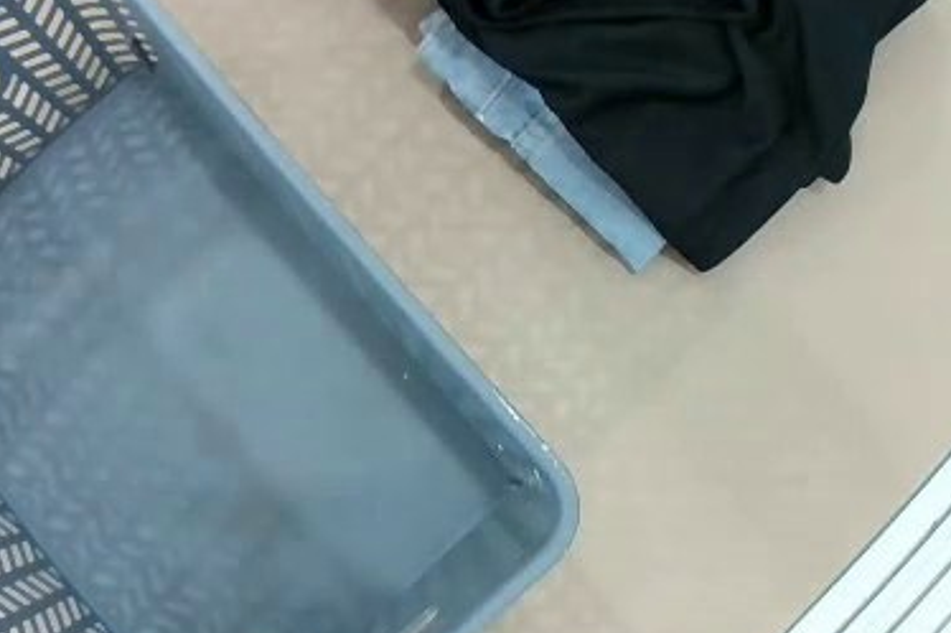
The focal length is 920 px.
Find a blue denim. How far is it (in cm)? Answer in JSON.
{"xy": [499, 97], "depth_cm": 40.6}
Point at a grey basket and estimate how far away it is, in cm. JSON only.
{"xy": [130, 415], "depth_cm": 41.0}
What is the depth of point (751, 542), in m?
0.437
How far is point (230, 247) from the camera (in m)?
0.416
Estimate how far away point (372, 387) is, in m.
0.421
